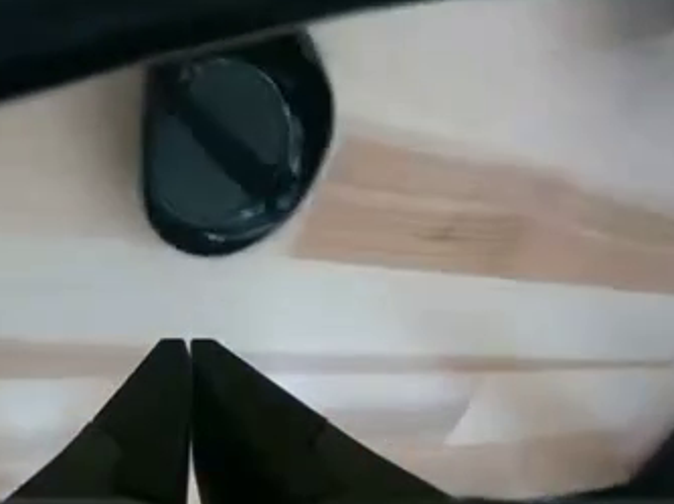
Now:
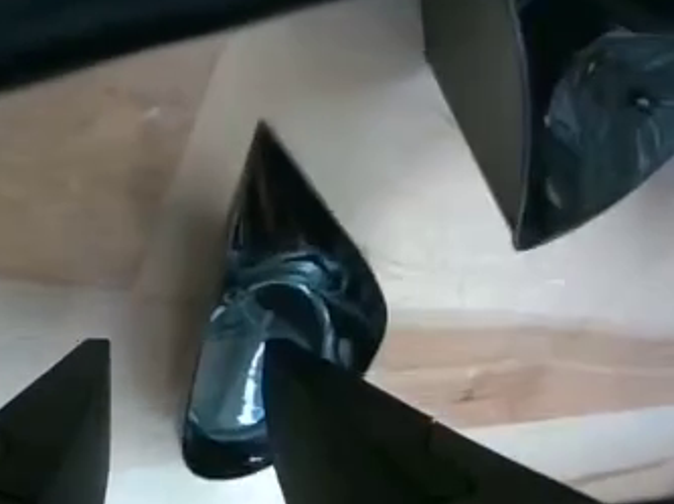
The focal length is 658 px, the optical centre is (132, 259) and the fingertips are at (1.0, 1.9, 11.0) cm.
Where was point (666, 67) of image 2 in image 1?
out of view
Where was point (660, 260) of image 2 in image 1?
[639, 115]
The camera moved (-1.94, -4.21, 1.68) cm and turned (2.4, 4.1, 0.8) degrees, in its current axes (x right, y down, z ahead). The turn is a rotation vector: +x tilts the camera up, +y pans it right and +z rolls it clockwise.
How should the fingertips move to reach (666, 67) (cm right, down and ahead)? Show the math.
Match in image 1: out of view, so can't triangulate
Estimated depth ≈ 9.8 cm
Right of the camera = (x − centre x) × depth / focal length = (666 − 132) × 9.8 / 658 = 8.0 cm
Down from the camera = (y − centre y) × depth / focal length = (67 − 259) × 9.8 / 658 = -2.9 cm
From the fingertips = (right, down, depth) − fingertips = (8.0, -2.9, 9.8) − (1.0, 1.9, 11.0) = (7.0, -4.8, -1.2) cm
Is that point where the fingertips would close? no
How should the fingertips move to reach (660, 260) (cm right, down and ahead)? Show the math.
Match in image 1: (639, 115)
Lens distortion: small
Without the rotation = (639, 115) rotated by (-2.4, -4.1, -0.8) degrees = (562, 144)
Disparity in y = 144 − 260 = -116 px
Pixels from centre = 144 − 259 = -115 px
Depth = (focal length × move down − pixels from centre × move ahead) / disparity = (658 × (-4.21) − (-115) × 1.68) / (-116) = (-2770.18 − (-193.2)) / (-116) = -2576.98 / (-116) = 22.2 cm
Right of the camera ≈ 18.1 cm
Down from the camera ≈ 0.0 cm
From the fingertips = (right, down, depth) − fingertips = (18.1, 0.0, 22.2) − (1.0, 1.9, 11.0) = (17.1, -1.9, 11.2) cm
Is that point where the fingertips would close? no
